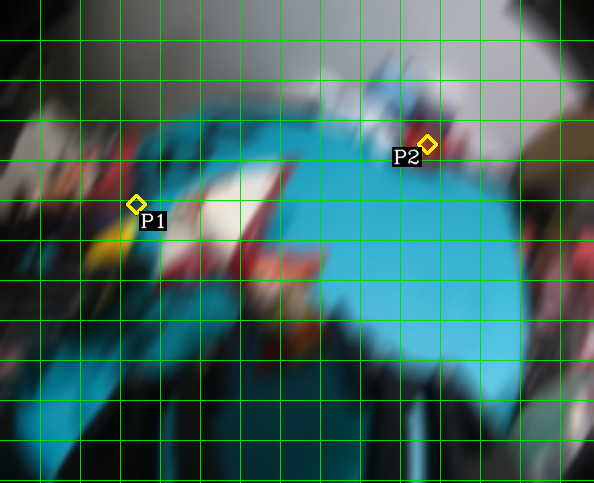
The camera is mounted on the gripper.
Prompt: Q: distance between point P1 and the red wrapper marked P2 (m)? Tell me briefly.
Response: Roughly 0.356 metres.

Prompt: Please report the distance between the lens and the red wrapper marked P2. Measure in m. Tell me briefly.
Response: 0.225 metres.

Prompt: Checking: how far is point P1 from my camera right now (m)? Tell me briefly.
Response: I'd say 0.214 metres.

